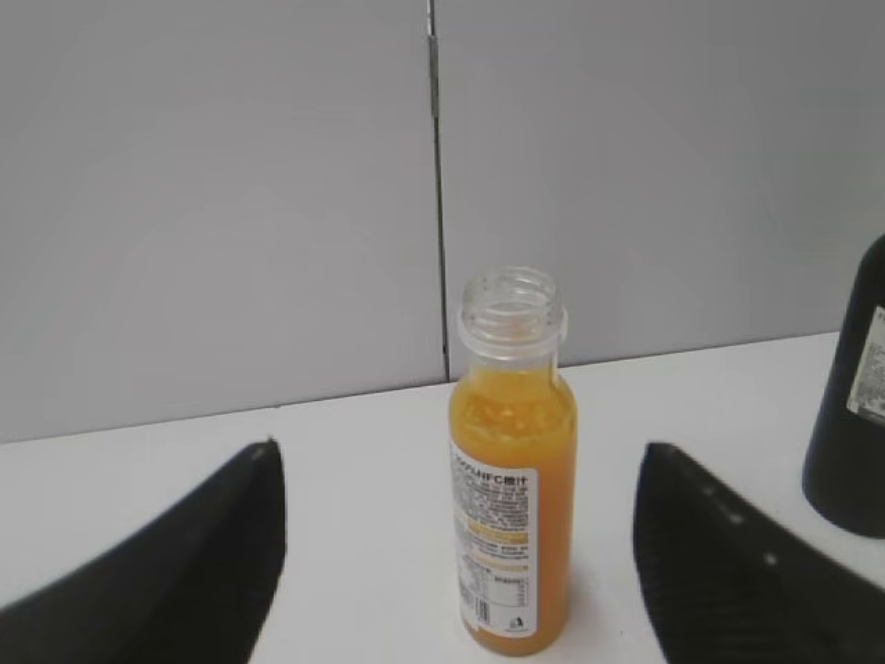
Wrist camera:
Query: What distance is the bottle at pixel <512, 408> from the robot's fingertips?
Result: Straight-line range from the fingertips to the bottle at pixel <512, 408>: 13.3 cm.
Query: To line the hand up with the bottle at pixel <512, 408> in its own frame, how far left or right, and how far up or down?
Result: The sideways and vertical offset from the gripper's axis to the bottle at pixel <512, 408> is 2.3 cm right and 5.2 cm down.
